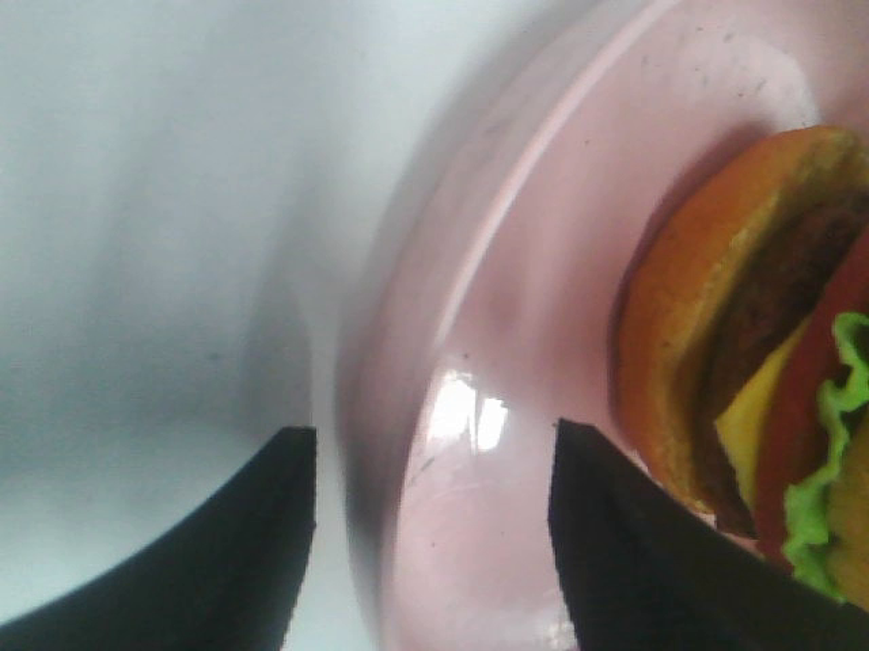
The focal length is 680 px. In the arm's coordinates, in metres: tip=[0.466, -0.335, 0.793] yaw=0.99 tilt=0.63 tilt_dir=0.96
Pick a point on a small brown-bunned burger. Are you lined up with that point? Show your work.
Small brown-bunned burger: pixel (743, 326)
Where the gripper would land if lowered vertically: (353, 408)
Offset right in the picture ≈ 0.076 m
Offset up in the picture ≈ 0.014 m
Picture right, in the arm's axes = (cos(yaw), sin(yaw)) = (cos(0.99), sin(0.99)) = (0.549, 0.836)
Picture up, in the arm's axes = (-sin(yaw), cos(yaw)) = (-0.836, 0.549)
Move = offset right · picture right + offset up · picture up = 0.076 · (0.549, 0.836) + 0.014 · (-0.836, 0.549) = (0.030, 0.071) m
Goal = tip + move = (0.466, -0.335) + (0.030, 0.071) = (0.496, -0.264) m
Distance to move = √(0.030² + 0.071²) = 0.077 m
Lined up (within 0.02 m)? 0.077 ≥ 0.02, so no
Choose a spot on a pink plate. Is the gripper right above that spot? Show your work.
Pink plate: pixel (484, 346)
Where the gripper would land if lowered vertically: (353, 408)
Offset right in the picture ≈ 0.033 m
Offset up in the picture ≈ 0.006 m
Picture right, in the arm's axes = (cos(yaw), sin(yaw)) = (cos(0.99), sin(0.99)) = (0.549, 0.836)
Picture up, in the arm's axes = (-sin(yaw), cos(yaw)) = (-0.836, 0.549)
Move = offset right · picture right + offset up · picture up = 0.033 · (0.549, 0.836) + 0.006 · (-0.836, 0.549) = (0.013, 0.031) m
Goal = tip + move = (0.466, -0.335) + (0.013, 0.031) = (0.479, -0.304) m
Distance to move = √(0.013² + 0.031²) = 0.034 m
Lined up (within 0.02 m)? 0.034 ≥ 0.02, so no
